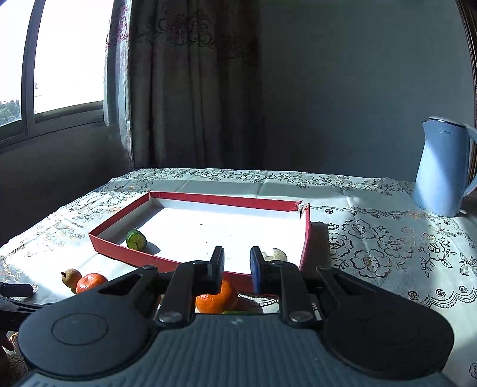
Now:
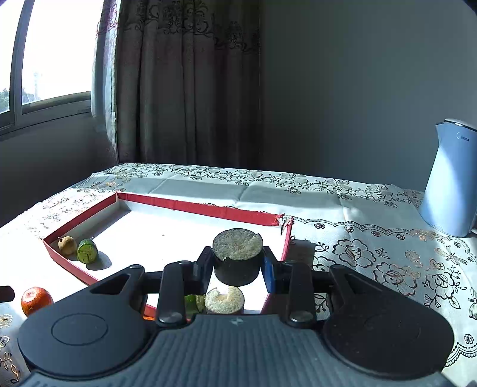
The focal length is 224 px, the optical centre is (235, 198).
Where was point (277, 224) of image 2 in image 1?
[297, 209]
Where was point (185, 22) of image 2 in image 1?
[191, 35]
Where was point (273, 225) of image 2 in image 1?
[293, 210]
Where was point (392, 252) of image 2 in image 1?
[390, 228]
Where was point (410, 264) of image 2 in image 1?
[406, 236]
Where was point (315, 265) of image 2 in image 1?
[331, 239]
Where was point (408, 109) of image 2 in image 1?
[399, 108]
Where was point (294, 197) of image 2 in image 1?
[304, 190]
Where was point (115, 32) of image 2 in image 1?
[127, 45]
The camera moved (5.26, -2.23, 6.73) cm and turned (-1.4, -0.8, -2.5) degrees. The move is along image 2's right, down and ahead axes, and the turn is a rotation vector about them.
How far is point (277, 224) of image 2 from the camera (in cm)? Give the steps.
In image 1: (297, 209)
Lens distortion: small
Corrected for the turn = (297, 209) rotated by (1.4, 0.8, 2.5) degrees = (300, 206)
Shift in x = 300 - 277 = 23 px
Pixels from centre = 300 - 235 = 65 px
Depth = (focal length * move right - pixels from centre * move ahead) / shift = (224 * 5.26 - 65 * 6.73) / 23 = (1178.24 - 437.45) / 23 = 740.79 / 23 = 32.2 cm
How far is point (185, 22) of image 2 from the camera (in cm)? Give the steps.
In image 1: (191, 35)
Lens distortion: too large to triangulate
Depth by eye: about 71.6 cm
